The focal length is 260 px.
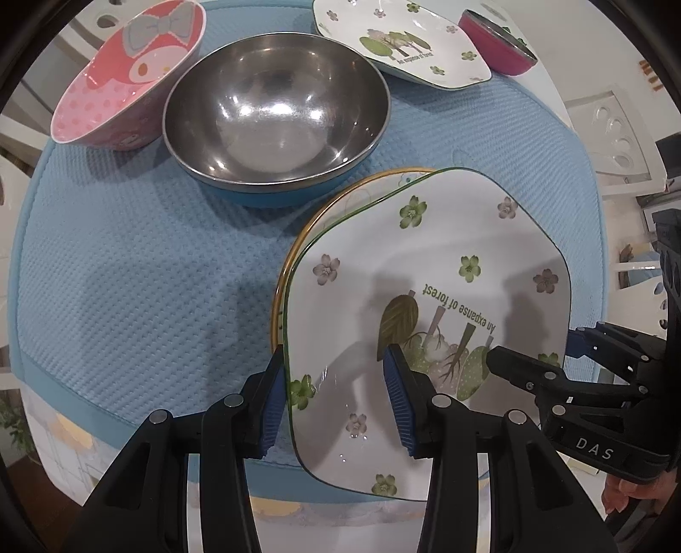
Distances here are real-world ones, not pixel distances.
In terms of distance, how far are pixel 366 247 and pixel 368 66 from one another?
0.11 metres

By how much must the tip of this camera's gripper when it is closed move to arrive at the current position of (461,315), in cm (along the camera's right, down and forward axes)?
(6.9, -1.7, 0.4)

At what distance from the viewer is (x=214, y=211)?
150mm

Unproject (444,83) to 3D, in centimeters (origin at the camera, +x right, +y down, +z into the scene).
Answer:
(9.6, -18.1, 16.9)

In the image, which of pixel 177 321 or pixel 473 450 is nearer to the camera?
pixel 473 450

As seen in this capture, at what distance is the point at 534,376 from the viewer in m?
0.10

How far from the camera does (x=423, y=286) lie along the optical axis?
0.427ft

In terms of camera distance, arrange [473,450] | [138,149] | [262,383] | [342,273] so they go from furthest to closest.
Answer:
[138,149]
[342,273]
[262,383]
[473,450]

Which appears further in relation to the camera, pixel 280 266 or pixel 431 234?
pixel 280 266

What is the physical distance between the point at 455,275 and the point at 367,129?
93 millimetres

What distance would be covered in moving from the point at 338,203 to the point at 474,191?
70 mm

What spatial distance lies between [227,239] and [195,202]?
0.04m

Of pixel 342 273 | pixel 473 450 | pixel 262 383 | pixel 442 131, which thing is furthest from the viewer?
pixel 442 131

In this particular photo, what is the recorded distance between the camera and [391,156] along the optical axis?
0.17m

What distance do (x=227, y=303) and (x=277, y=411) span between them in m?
0.09

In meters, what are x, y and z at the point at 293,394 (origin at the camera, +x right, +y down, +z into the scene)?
(-0.019, 0.045, 0.100)

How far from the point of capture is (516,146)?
0.662 feet

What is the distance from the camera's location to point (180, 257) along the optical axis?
0.14 meters

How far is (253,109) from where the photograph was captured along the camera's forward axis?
0.13m

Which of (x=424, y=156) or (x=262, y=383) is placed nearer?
(x=262, y=383)

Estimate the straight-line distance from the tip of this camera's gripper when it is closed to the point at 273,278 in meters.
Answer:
0.06

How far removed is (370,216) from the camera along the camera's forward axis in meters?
0.11

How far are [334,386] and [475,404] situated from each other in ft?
0.31

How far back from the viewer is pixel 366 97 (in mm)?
119

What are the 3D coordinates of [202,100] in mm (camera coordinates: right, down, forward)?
(-79, -107, 108)

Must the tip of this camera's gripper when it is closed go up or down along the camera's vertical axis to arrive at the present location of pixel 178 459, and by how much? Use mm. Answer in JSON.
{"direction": "down", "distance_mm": 20}

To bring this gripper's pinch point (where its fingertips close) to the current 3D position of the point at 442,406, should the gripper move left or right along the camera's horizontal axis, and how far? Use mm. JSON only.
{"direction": "right", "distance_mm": 31}
